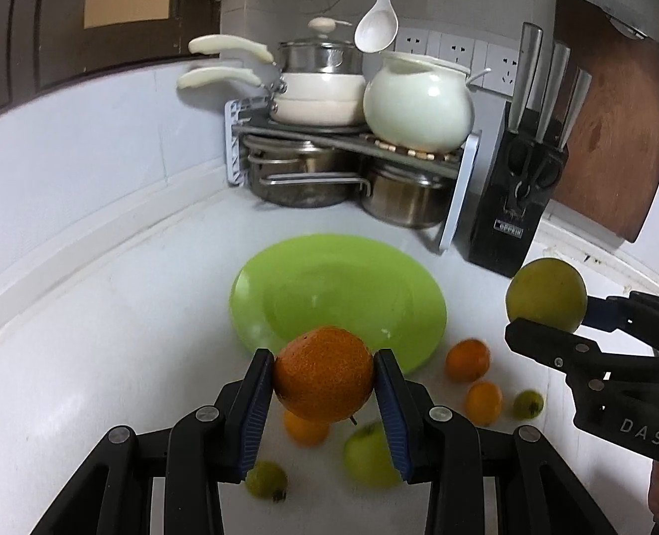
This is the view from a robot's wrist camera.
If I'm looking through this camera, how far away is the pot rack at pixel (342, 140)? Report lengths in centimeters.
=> roughly 39.5 cm
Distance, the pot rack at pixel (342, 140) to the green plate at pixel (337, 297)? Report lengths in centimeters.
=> roughly 21.7 cm
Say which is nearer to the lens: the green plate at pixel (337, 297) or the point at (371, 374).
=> the point at (371, 374)
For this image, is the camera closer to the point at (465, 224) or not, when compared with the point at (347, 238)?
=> no
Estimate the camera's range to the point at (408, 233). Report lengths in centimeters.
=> roughly 45.8 cm
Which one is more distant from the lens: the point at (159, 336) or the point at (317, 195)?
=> the point at (317, 195)
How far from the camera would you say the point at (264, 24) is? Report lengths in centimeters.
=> roughly 41.9 cm
